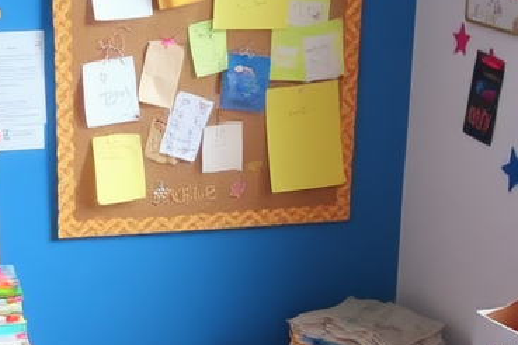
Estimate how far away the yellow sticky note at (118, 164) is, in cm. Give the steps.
Endpoints: (117, 132), (117, 204)
Real size ≈ 17.4 cm
Apparent size = 204 - 132 = 72 px
Focal length ≈ 1530 px
Depth = focal length · real size / apparent size = 1530 · 17.4 / 72 = 369.7 cm
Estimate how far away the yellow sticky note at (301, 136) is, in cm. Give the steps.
Endpoints: (306, 83), (306, 191)
Real size ≈ 27.0 cm
Apparent size = 191 - 83 = 108 px
Depth = focal length · real size / apparent size = 1530 · 27.0 / 108 = 382.5 cm
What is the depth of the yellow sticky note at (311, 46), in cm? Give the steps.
Endpoints: (270, 52), (343, 52)
Real size ≈ 18.2 cm
Apparent size = 343 - 270 = 73 px
Depth = focal length · real size / apparent size = 1530 · 18.2 / 73 = 381.5 cm
